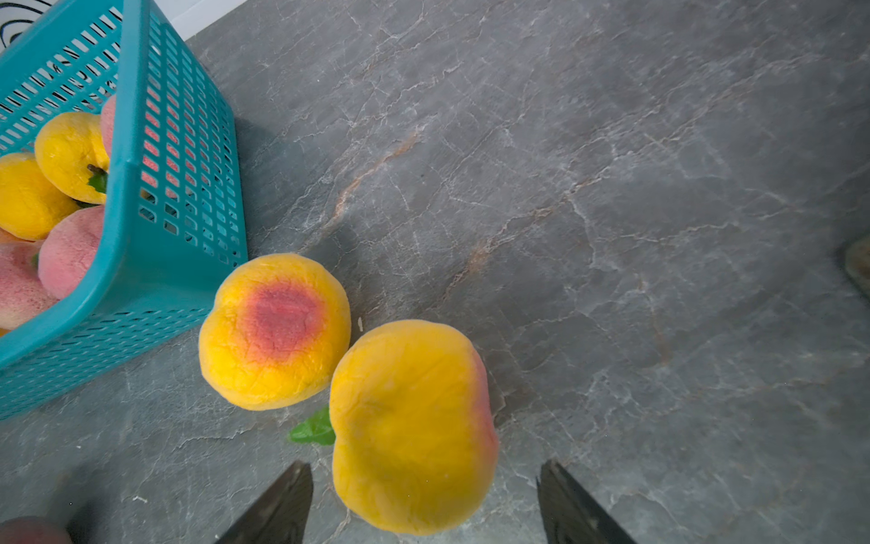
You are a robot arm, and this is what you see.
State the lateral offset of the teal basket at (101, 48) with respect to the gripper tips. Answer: left by 27.2 centimetres
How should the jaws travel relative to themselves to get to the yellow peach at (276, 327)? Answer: left by 7.1 centimetres / up by 0.3 centimetres / forward by 5.3 centimetres
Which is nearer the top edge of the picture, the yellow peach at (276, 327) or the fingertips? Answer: the yellow peach at (276, 327)
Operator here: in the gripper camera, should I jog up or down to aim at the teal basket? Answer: up
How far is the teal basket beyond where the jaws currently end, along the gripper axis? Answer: 23.7 centimetres
